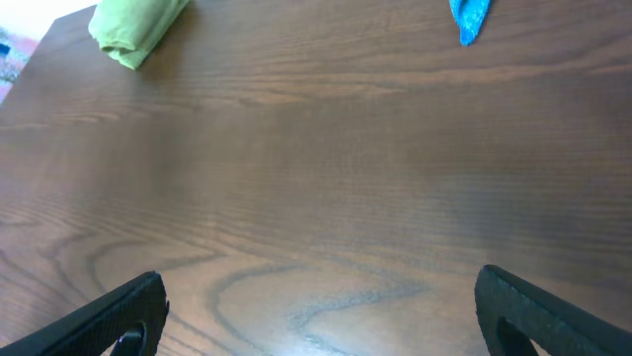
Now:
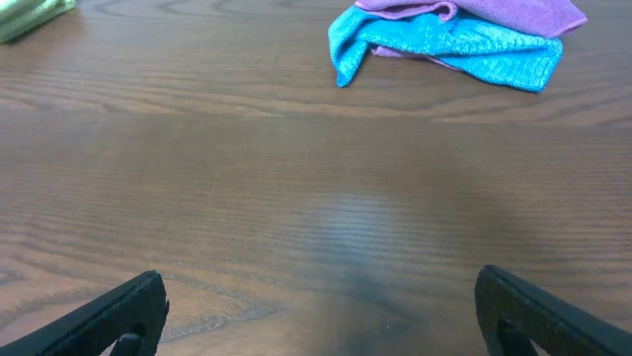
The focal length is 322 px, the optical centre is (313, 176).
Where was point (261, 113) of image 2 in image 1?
[381, 90]
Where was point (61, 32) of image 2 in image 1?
[188, 29]
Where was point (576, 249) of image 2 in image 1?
out of view
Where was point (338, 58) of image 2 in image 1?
[460, 10]
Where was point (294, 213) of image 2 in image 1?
[429, 197]
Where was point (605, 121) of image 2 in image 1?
out of view
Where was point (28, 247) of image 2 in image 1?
[221, 231]
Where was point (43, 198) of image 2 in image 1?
[219, 191]
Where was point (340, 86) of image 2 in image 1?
[464, 44]
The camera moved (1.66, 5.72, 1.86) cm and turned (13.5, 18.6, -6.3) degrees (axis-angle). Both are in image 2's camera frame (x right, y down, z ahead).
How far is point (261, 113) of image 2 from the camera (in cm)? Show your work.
Match in image 1: (381, 90)
Lens distortion: small
With the camera's turn undone = (381, 90) rotated by (-13.5, -18.6, 6.3) degrees = (279, 171)
Shift in y = 171 - 113 = 58 px
Pixels from centre = 171 - 176 = -5 px
Depth = (focal length * move down - pixels from centre * move ahead) / shift = (322 * 5.72 - (-5) * 1.86) / 58 = (1841.84 - (-9.3)) / 58 = 1851.14 / 58 = 31.9 cm
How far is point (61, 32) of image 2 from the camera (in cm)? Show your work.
Match in image 1: (188, 29)
Lens distortion: small
With the camera's turn undone = (188, 29) rotated by (-13.5, -18.6, 6.3) degrees = (80, 75)
Shift in y = 75 - 32 = 43 px
Pixels from centre = 75 - 176 = -101 px
Depth = (focal length * move down - pixels from centre * move ahead) / shift = (322 * 5.72 - (-101) * 1.86) / 43 = (1841.84 - (-187.86)) / 43 = 2029.7 / 43 = 47.2 cm
